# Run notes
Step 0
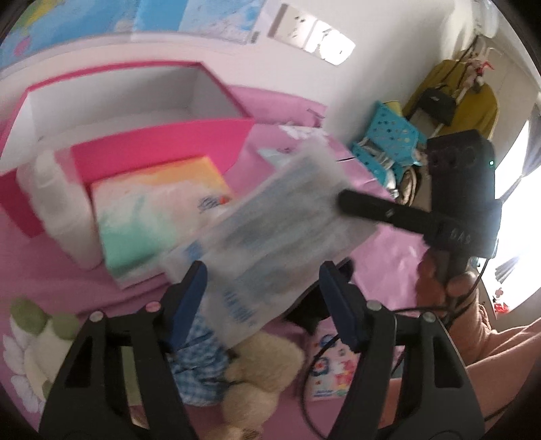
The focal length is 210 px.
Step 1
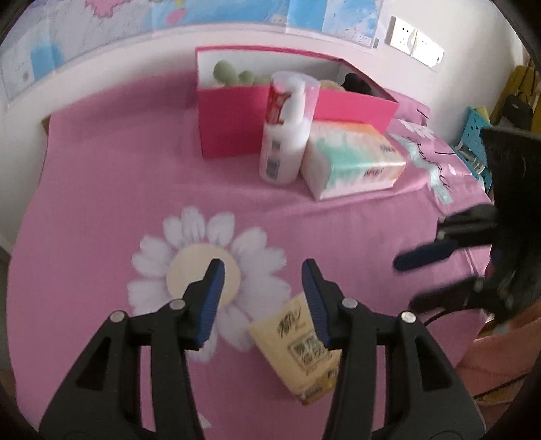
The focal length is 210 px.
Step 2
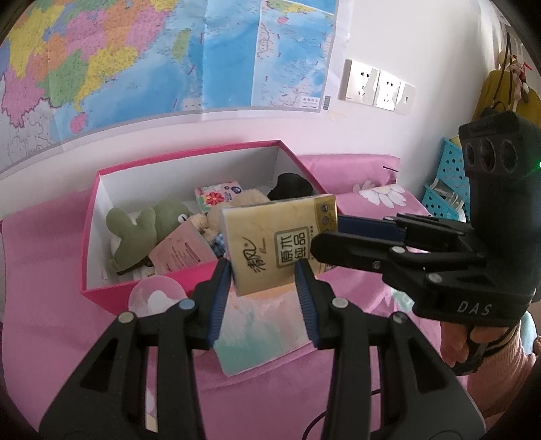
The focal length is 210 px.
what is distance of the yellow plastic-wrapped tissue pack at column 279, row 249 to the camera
11.7 cm

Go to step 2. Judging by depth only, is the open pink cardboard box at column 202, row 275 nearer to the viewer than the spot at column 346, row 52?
yep

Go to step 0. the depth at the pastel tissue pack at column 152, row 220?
13.8 cm

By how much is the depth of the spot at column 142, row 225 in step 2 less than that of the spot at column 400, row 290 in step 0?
5.9 cm

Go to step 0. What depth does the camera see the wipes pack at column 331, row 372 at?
13.8 cm

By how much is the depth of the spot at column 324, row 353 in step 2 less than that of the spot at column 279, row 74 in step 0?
20.3 cm

